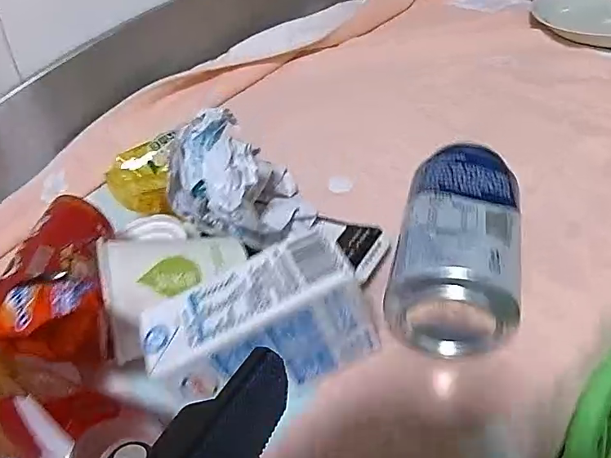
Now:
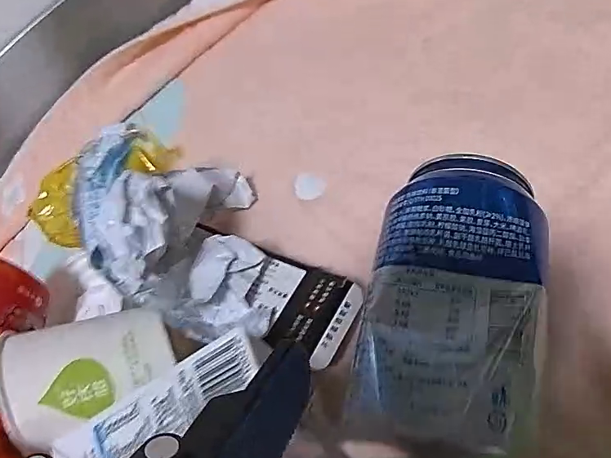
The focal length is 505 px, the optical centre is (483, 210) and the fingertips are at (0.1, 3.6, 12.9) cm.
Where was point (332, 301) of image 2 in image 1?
[368, 242]
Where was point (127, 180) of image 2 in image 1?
[230, 140]
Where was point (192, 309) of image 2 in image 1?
[266, 234]
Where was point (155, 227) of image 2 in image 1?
[249, 173]
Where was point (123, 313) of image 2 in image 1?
[204, 239]
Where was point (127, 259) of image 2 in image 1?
[228, 190]
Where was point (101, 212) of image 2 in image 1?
[205, 160]
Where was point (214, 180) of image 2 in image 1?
[271, 168]
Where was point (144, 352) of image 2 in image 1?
[227, 259]
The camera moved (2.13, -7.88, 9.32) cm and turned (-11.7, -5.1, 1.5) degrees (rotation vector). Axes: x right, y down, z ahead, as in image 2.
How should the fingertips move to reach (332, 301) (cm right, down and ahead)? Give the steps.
Same point in image 1: (368, 242)
Lens distortion: small
Corrected for the turn = (368, 242) rotated by (11.7, 5.1, -1.5) degrees = (413, 141)
Shift in y = 141 - 301 = -160 px
Pixels from centre = 141 - 210 = -69 px
Depth = (focal length · move down - pixels from centre · move ahead) / shift = (505 · (-7.88) - (-69) · 9.32) / (-160) = (-3979.4 - (-643.08)) / (-160) = -3336.32 / (-160) = 20.9 cm
Right of the camera ≈ -6.5 cm
Down from the camera ≈ 3.9 cm
Offset = (right, down, depth) - fingertips = (-6.5, 3.9, 20.9) - (0.1, 3.6, 12.9) = (-6.6, 0.3, 8.0) cm
If I closed now, would that point be between the fingertips? no
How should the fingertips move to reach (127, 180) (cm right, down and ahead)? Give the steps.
Same point in image 1: (230, 140)
Lens distortion: too large to triangulate
Depth by eye ≈ 17.4 cm
Right of the camera ≈ -15.1 cm
Down from the camera ≈ -1.3 cm
Offset = (right, down, depth) - fingertips = (-15.1, -1.3, 17.4) - (0.1, 3.6, 12.9) = (-15.2, -4.9, 4.5) cm
If I closed now, would that point be between the fingertips? no
